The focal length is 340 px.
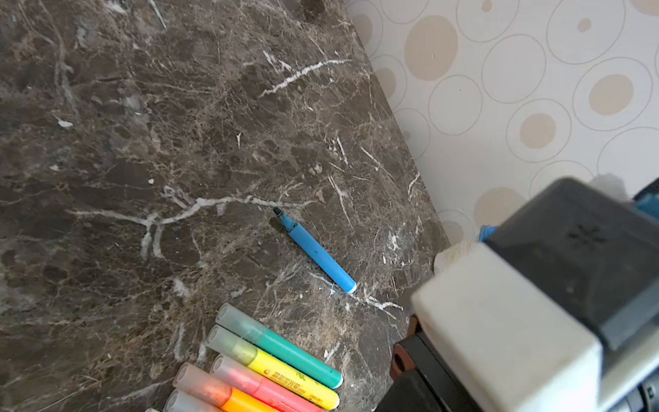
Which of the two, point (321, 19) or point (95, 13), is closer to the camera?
point (95, 13)

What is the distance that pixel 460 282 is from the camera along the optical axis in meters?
0.069

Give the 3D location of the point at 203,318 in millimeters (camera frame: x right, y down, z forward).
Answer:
(-92, 79, 249)

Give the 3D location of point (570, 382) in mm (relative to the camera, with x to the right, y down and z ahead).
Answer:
(42, 29, 54)

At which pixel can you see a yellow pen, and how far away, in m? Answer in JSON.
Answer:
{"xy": [295, 378], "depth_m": 0.268}

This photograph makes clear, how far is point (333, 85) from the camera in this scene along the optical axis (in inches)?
20.79

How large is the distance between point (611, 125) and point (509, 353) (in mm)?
676

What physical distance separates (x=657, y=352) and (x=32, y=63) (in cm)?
32.9

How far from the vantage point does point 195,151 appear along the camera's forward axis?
30.0cm

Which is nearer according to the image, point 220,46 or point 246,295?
point 246,295

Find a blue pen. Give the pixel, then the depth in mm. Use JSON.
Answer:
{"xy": [318, 252], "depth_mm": 346}

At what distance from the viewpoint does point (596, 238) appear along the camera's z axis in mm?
63

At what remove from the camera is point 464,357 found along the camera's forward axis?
0.060m

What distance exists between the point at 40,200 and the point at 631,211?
0.268 metres

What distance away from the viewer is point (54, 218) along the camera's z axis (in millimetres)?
209

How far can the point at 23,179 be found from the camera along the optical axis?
20.6 cm

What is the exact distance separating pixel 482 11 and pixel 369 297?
0.527 metres

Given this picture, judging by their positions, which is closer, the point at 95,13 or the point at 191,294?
the point at 191,294

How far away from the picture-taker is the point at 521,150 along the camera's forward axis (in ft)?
2.061
